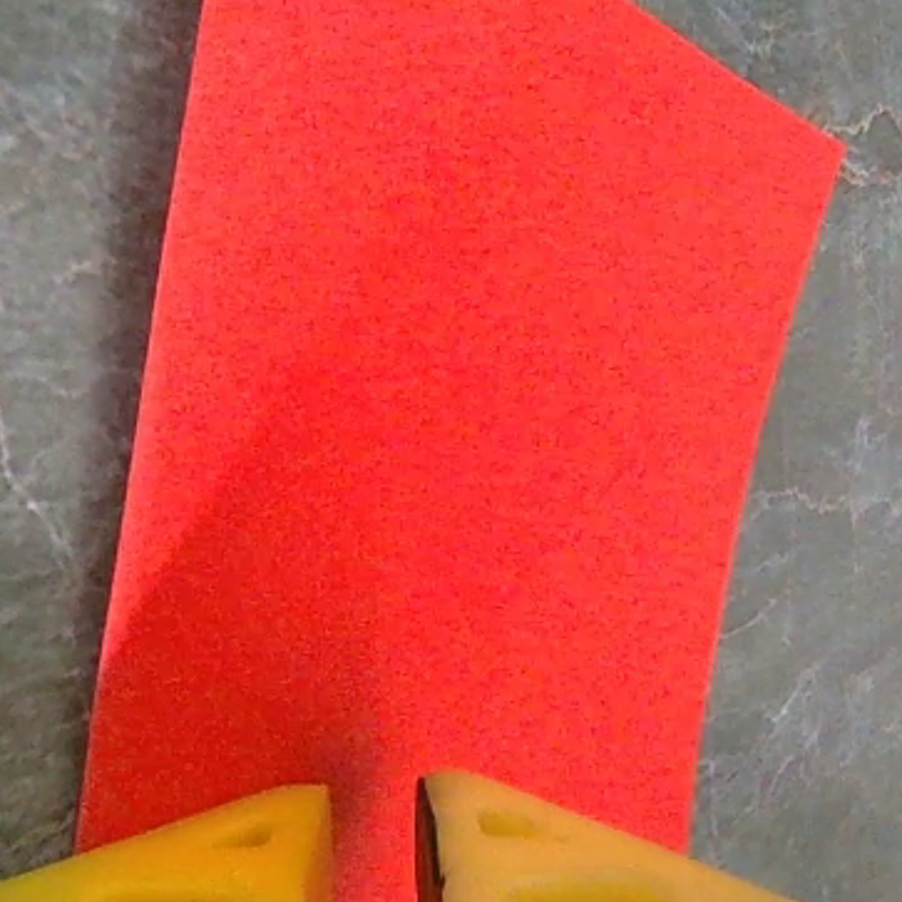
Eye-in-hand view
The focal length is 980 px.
| the paper at 460,364 left/right from fingers | Right: 0.9 cm |
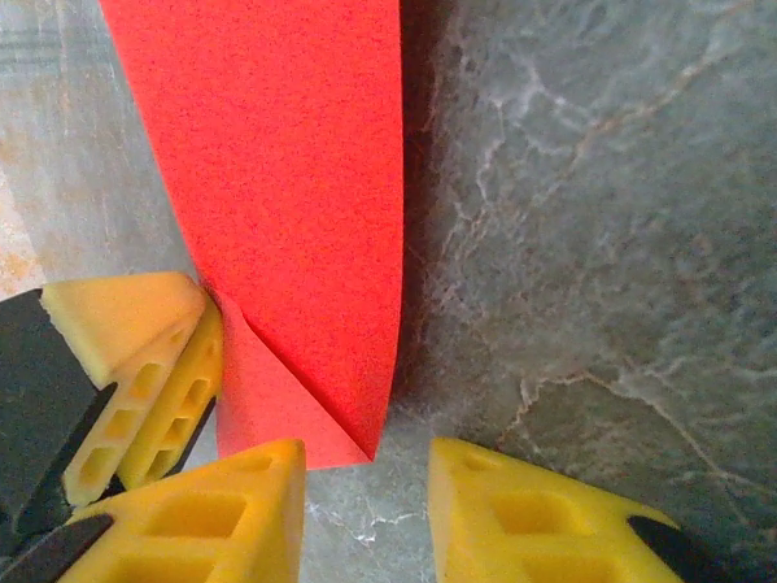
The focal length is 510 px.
| the paper at 284,160 left/right from fingers | Left: 1.6 cm |
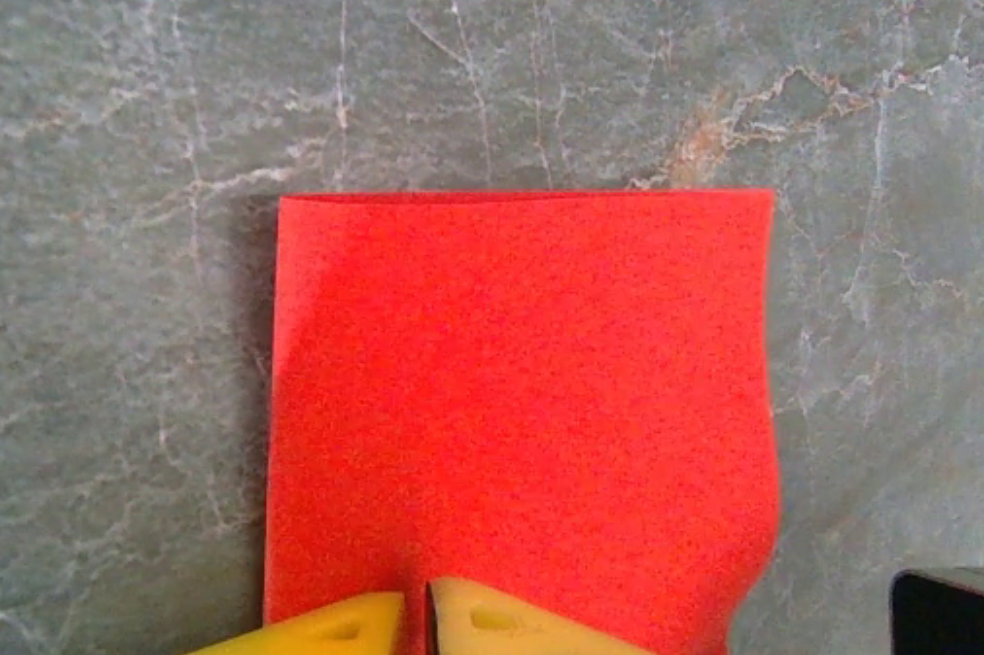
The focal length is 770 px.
| the sheet at 522,397 left/right from fingers | Right: 1.5 cm |
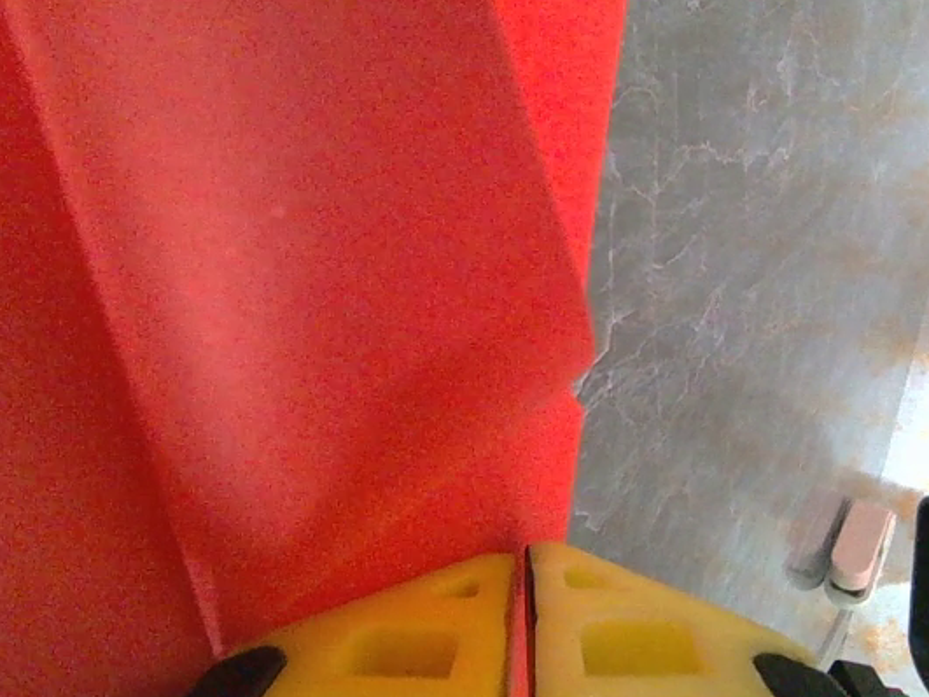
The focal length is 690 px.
| the red paper at 284,254 left/right from fingers | Left: 2.1 cm |
